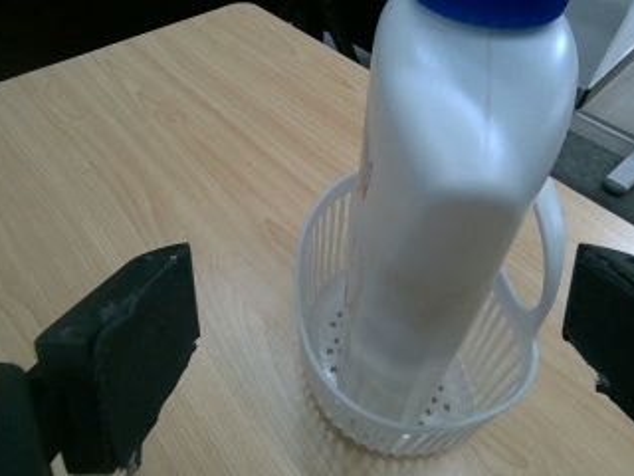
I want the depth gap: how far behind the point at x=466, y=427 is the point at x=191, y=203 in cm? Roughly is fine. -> 19 cm
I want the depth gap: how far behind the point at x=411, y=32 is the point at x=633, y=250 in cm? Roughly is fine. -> 22 cm
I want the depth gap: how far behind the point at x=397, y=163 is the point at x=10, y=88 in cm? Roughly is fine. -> 34 cm
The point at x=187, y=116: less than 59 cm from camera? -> yep
